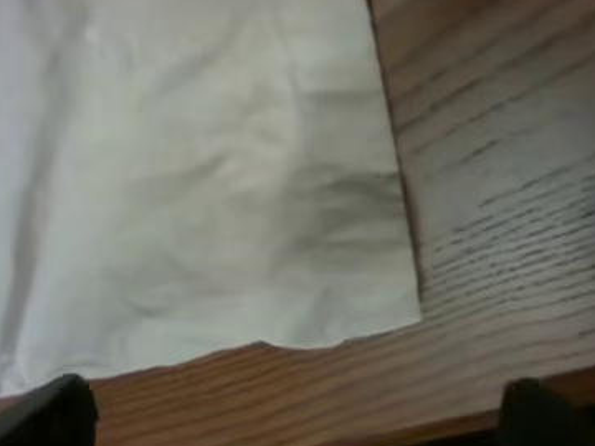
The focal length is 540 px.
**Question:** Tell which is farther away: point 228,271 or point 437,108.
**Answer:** point 228,271

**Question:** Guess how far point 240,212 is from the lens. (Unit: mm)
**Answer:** 202 mm

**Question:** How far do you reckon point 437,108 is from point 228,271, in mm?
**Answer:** 101 mm

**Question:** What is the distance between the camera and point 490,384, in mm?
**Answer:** 216 mm

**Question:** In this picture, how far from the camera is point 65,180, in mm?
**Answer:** 213 mm

